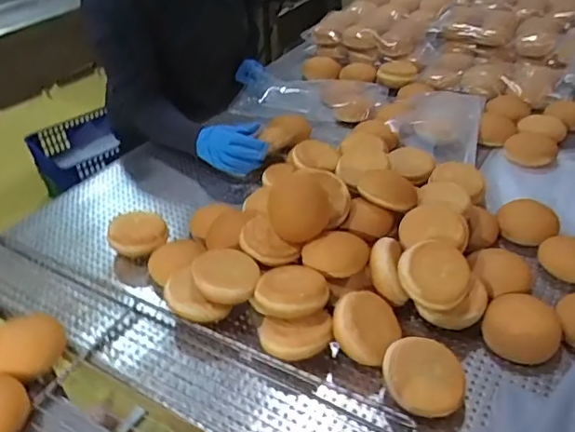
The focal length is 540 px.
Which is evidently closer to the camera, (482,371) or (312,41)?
(482,371)

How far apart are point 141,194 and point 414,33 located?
80.7 centimetres

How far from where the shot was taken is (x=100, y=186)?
3.596 feet

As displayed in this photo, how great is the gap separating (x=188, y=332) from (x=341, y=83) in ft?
2.529

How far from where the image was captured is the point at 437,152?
1082 mm

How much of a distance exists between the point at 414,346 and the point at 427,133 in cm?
55.2

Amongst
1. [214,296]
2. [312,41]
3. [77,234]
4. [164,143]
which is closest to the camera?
[214,296]

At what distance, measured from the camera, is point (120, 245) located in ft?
2.865

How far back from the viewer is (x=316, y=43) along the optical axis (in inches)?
57.36

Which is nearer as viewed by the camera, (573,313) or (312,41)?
(573,313)

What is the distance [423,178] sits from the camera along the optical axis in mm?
950

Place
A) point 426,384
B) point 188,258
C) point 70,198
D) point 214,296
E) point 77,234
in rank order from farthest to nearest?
1. point 70,198
2. point 77,234
3. point 188,258
4. point 214,296
5. point 426,384

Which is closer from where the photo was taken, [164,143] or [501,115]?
[501,115]

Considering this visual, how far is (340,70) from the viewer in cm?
134.9

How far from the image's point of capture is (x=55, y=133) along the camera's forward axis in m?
2.567

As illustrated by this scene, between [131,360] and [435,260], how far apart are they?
432 millimetres

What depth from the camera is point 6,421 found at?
0.640 m

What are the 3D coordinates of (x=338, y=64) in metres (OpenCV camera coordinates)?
(0.133, -0.395, 1.407)

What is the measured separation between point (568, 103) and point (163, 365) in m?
0.956

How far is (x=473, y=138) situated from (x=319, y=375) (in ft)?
2.070

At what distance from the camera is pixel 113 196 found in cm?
106.8

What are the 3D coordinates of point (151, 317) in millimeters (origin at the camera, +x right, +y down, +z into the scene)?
(-202, 150, 798)

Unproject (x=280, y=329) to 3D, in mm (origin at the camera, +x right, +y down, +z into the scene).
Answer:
(-9, 148, 703)
